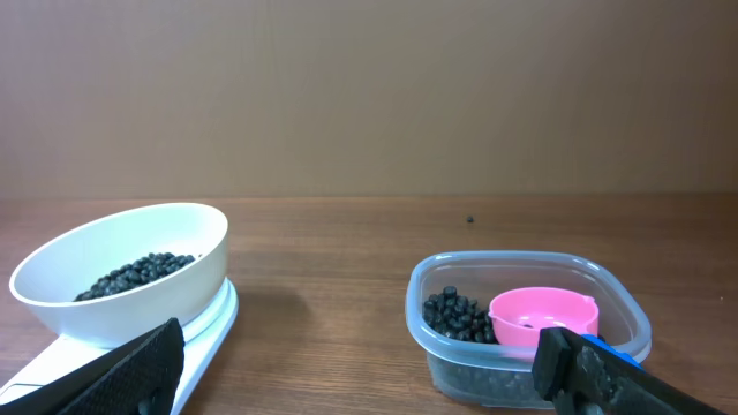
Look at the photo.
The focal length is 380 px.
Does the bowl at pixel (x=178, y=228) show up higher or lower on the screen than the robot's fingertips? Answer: higher
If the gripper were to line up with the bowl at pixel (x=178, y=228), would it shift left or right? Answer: left
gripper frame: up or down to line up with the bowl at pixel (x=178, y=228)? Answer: down
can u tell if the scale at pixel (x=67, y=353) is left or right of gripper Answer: left
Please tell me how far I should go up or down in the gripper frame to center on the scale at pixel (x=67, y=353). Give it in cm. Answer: 18.0 centimeters down
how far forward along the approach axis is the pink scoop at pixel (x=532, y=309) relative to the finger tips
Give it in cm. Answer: 16.8 centimeters
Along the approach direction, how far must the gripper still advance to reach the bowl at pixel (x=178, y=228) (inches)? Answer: 11.2 inches
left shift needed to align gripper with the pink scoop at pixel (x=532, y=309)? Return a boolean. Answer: false
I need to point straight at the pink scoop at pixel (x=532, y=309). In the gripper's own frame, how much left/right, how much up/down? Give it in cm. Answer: 13.3 centimeters to the right; 12.9 centimeters down
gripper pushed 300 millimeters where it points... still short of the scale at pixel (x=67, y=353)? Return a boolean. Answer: false
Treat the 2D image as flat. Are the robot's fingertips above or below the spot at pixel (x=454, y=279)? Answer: below
